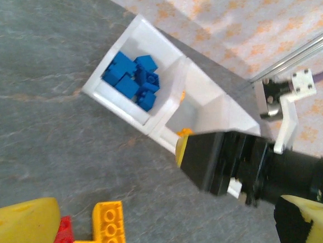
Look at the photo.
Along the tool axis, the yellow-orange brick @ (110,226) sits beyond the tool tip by 0.114 meters.
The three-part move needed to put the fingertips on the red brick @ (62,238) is 0.098 meters to the left, 0.115 meters down and 0.070 meters forward.
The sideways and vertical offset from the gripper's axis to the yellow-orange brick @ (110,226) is 0.066 meters to the left and 0.151 meters down.
